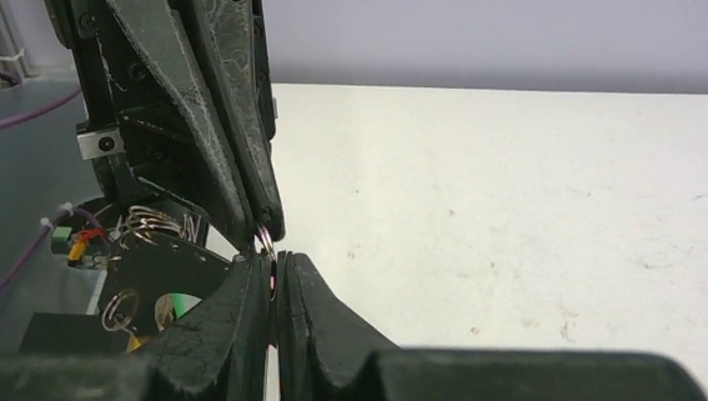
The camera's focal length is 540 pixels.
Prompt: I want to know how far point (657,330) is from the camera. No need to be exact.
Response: approx. 49 cm

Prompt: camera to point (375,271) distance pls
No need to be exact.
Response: approx. 50 cm

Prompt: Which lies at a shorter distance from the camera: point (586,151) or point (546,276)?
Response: point (546,276)

